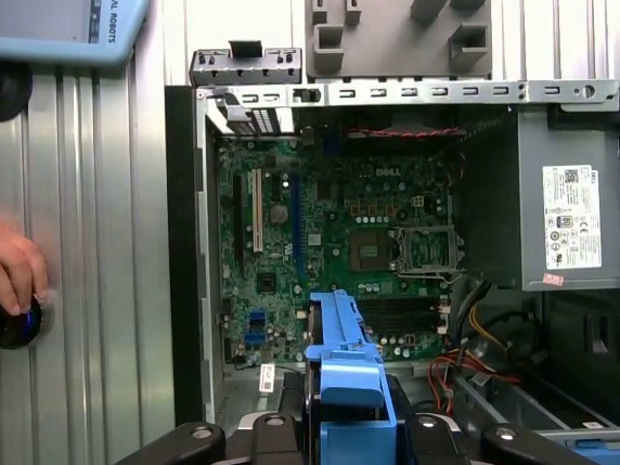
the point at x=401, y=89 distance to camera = 300 millimetres
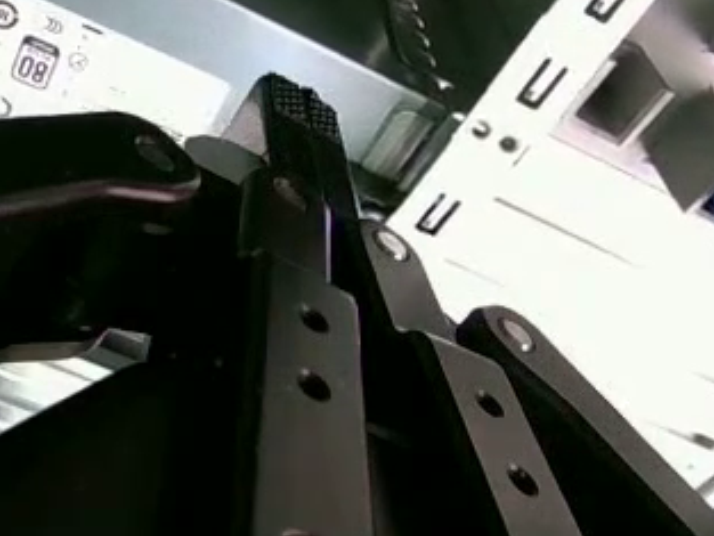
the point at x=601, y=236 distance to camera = 434 millimetres
